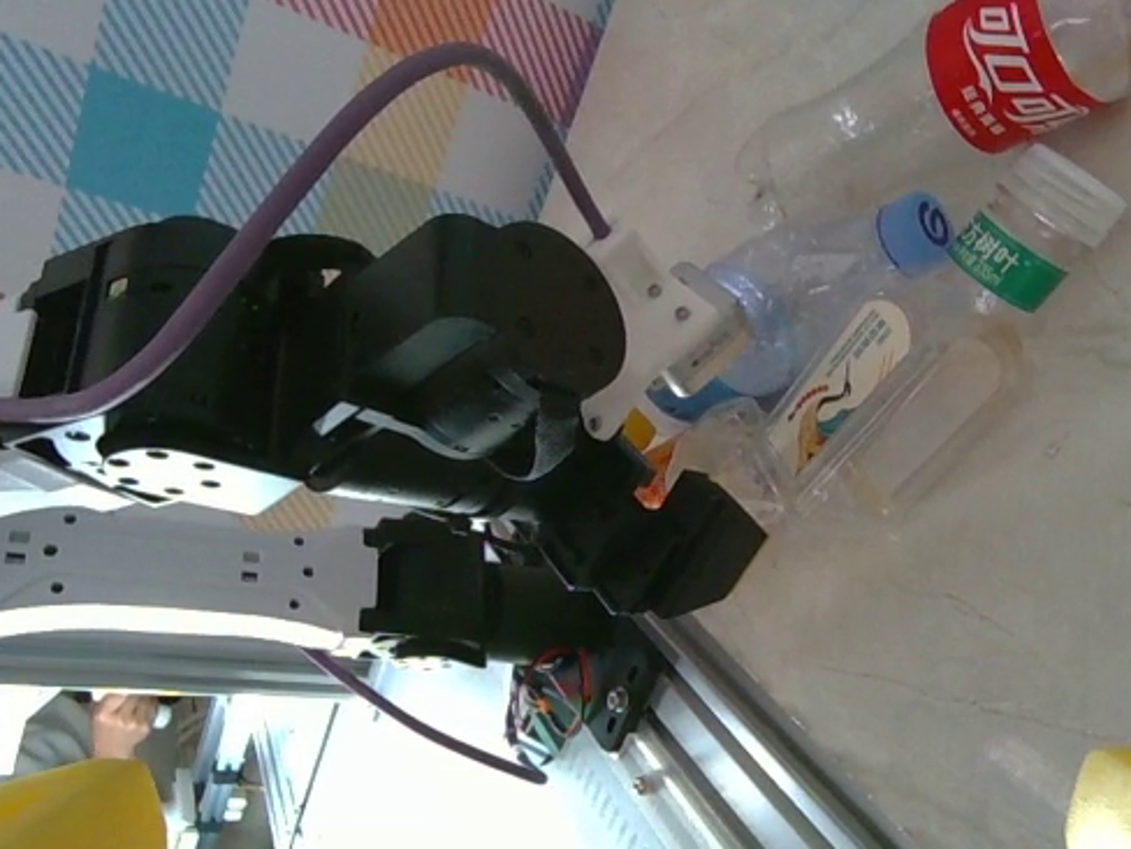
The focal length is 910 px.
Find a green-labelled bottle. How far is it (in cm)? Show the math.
Location: (1004, 247)
Edges: (789, 506), (1100, 184)
Size in pixels = √((1100 − 789)² + (506 − 184)²) = 448 px
Real size ≈ 15.8 cm
Distance = focal length × real size ÷ size in pixels = 910 × 15.8 ÷ 448 = 32.1 cm
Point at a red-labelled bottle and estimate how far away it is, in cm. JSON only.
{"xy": [1020, 49], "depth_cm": 31.5}
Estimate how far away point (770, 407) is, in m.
0.435
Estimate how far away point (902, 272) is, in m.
0.356
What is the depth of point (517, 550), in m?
0.630
